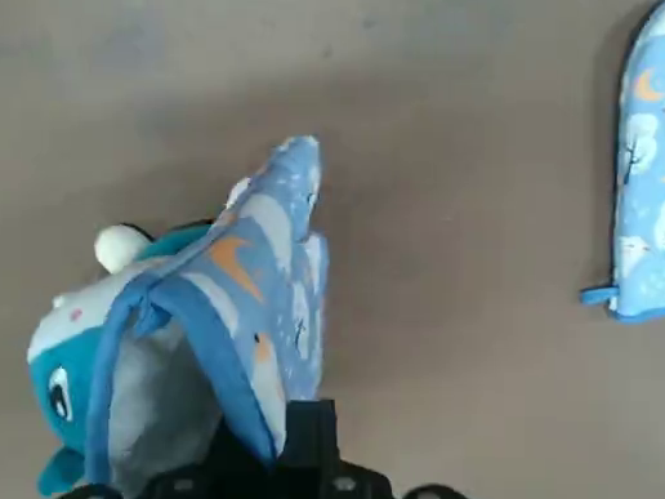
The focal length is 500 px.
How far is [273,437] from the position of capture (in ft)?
0.38

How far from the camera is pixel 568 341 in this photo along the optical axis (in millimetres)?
469

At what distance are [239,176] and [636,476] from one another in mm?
547

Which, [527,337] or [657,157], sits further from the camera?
[527,337]

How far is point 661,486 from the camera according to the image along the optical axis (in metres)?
0.57

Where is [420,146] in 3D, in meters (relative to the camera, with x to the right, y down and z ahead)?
(0.065, -0.076, 0.376)

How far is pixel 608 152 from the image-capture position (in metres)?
0.40

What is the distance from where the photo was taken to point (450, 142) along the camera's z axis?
379mm

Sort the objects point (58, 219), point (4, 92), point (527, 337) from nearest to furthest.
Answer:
point (4, 92) < point (58, 219) < point (527, 337)

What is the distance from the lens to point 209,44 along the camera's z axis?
32.9 cm

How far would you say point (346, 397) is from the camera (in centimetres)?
45.5

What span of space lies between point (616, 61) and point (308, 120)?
22.9cm

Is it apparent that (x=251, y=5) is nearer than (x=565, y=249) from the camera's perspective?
Yes

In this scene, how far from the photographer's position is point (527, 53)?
1.190ft

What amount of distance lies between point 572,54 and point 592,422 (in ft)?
1.19

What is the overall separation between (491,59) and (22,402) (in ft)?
1.52

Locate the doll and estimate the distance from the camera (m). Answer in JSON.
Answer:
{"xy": [71, 369], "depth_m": 0.223}

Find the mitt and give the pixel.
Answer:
(248,294)

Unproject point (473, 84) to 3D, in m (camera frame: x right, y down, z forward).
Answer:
(0.101, -0.118, 0.365)
